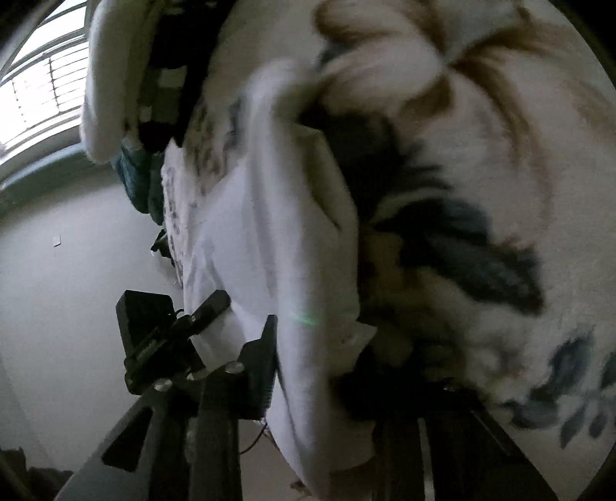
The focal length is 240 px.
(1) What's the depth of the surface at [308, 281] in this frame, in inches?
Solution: It's 3.0 in away.
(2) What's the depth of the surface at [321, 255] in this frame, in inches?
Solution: It's 3.0 in away.
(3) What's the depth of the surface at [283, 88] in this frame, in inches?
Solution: It's 2.6 in away.
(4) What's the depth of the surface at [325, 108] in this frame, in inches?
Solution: It's 2.9 in away.
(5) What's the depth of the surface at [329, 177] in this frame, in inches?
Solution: It's 3.0 in away.
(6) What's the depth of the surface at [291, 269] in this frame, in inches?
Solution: It's 3.0 in away.
